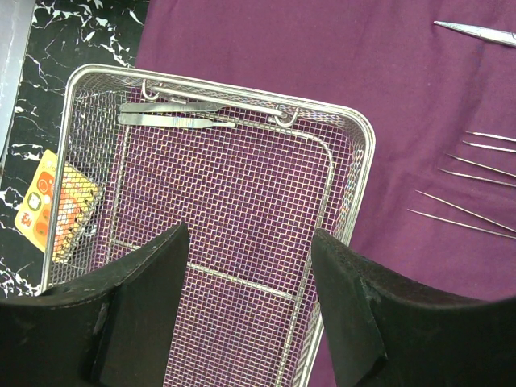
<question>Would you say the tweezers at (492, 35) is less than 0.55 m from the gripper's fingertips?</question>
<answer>yes</answer>
